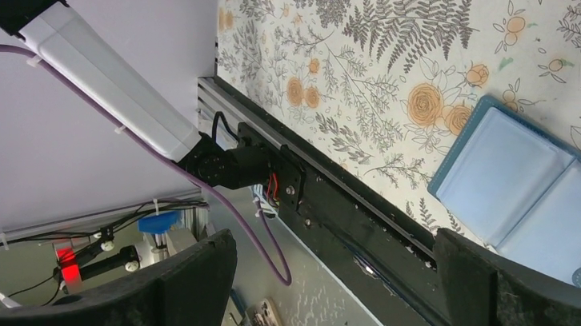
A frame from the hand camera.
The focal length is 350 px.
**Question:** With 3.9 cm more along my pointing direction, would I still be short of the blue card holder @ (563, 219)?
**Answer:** yes

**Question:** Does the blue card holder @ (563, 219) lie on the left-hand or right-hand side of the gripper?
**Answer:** right

